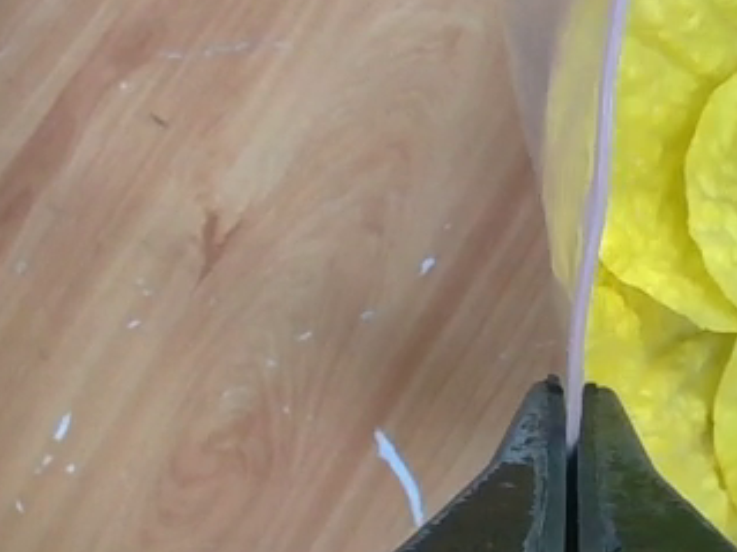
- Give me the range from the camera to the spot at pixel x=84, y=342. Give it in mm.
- Depth: 346 mm.
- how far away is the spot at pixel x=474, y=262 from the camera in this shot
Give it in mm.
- The camera is 346 mm from the spot at pixel x=474, y=262.
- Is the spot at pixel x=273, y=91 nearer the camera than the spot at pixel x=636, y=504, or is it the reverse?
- The spot at pixel x=636, y=504, by the look of it.
